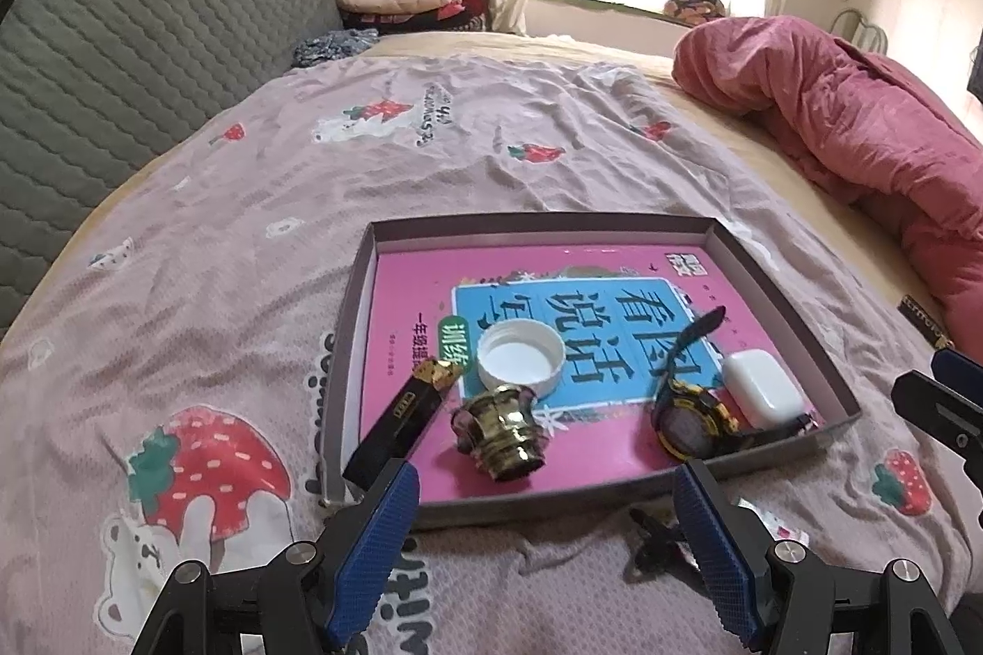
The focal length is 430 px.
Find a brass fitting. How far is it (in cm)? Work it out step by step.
Location: (501, 432)
Edge pixels: (488, 390), (511, 480)
Span in the image = √((511 - 488)² + (480 - 390)²) = 93 px
Physical span ≈ 4.2 cm
Depth = focal length · physical span / span in the image = 430 · 4.2 / 93 = 19.4 cm
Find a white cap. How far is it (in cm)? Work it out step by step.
Location: (520, 356)
Edge pixels: (476, 348), (564, 363)
Span in the image = √((564 - 476)² + (363 - 348)²) = 89 px
Physical span ≈ 5.0 cm
Depth = focal length · physical span / span in the image = 430 · 5.0 / 89 = 24.2 cm
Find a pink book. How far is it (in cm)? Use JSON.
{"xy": [606, 293], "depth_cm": 31.0}
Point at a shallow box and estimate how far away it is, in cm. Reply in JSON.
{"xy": [355, 321], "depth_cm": 24.4}
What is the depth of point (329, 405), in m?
0.19
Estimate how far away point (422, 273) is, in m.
0.30
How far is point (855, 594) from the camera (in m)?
0.06
